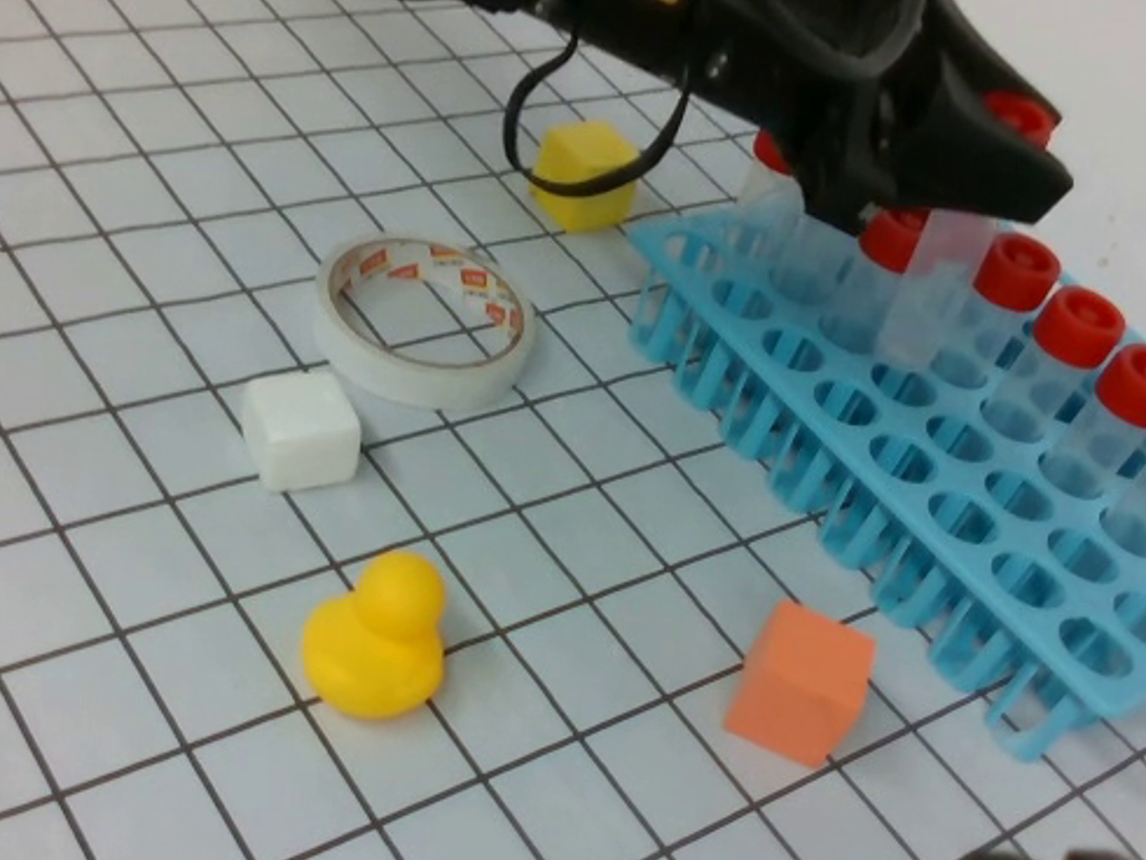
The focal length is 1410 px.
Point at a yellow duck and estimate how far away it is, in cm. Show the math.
Location: (375, 650)
Opposite edges: (373, 562), (373, 718)
Size in pixels = 718 - 562 = 156 px
Actual size ≈ 5.0 cm
Depth = focal length * actual size / size in pixels = 1410 * 5.0 / 156 = 45.2 cm
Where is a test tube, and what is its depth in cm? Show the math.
Location: (1077, 330)
Opposite edges: (1025, 348), (1079, 384)
Size in pixels = sqrt((1079 - 1025)^2 + (384 - 348)^2) = 65 px
Actual size ≈ 2.4 cm
Depth = focal length * actual size / size in pixels = 1410 * 2.4 / 65 = 52.1 cm
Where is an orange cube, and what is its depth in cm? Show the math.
Location: (805, 676)
Opposite edges: (774, 752), (832, 622)
Size in pixels = sqrt((832 - 774)^2 + (752 - 622)^2) = 142 px
Actual size ≈ 4.9 cm
Depth = focal length * actual size / size in pixels = 1410 * 4.9 / 142 = 48.7 cm
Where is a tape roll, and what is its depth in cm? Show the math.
Location: (384, 260)
Opposite edges: (319, 298), (528, 350)
Size in pixels = sqrt((528 - 319)^2 + (350 - 298)^2) = 215 px
Actual size ≈ 8.8 cm
Depth = focal length * actual size / size in pixels = 1410 * 8.8 / 215 = 57.7 cm
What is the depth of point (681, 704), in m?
0.493
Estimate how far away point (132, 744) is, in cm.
43.2
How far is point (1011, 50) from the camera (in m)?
0.740
